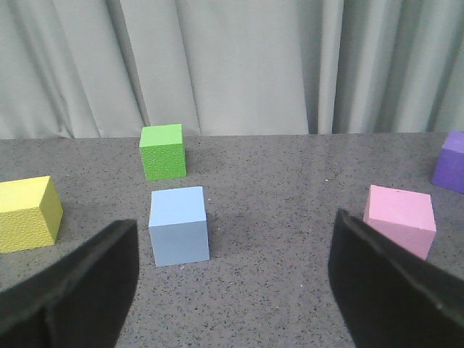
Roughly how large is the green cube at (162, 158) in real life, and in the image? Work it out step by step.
Real size ≈ 8.2 cm
Endpoints: (159, 126), (165, 178)
Size in pixels = √((165 − 159)² + (178 − 126)²) = 52 px
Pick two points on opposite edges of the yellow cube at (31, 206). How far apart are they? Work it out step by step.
Real size ≈ 8.3 cm
Endpoints: (31, 178), (31, 248)
Size in pixels = 248 − 178 = 70 px
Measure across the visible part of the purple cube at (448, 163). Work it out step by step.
Real size ≈ 7.1 cm
Endpoints: (448, 136), (448, 188)
Size in pixels = 188 − 136 = 52 px
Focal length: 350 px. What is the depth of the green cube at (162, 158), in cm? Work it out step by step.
Depth = focal length × real size / size in pixels = 350 × 8.2 / 52 = 55.2 cm
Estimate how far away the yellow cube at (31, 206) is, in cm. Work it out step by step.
Depth = focal length × real size / size in pixels = 350 × 8.3 / 70 = 41.5 cm
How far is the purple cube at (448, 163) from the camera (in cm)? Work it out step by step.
Depth = focal length × real size / size in pixels = 350 × 7.1 / 52 = 47.8 cm
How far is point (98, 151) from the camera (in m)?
0.615
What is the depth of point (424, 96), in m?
0.608
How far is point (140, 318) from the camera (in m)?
0.346
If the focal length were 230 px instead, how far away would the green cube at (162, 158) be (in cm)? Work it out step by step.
Depth = focal length × real size / size in pixels = 230 × 8.2 / 52 = 36.3 cm
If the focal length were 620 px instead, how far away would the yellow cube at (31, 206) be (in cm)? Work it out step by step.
Depth = focal length × real size / size in pixels = 620 × 8.3 / 70 = 73.5 cm
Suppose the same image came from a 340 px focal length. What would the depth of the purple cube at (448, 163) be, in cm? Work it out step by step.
Depth = focal length × real size / size in pixels = 340 × 7.1 / 52 = 46.4 cm
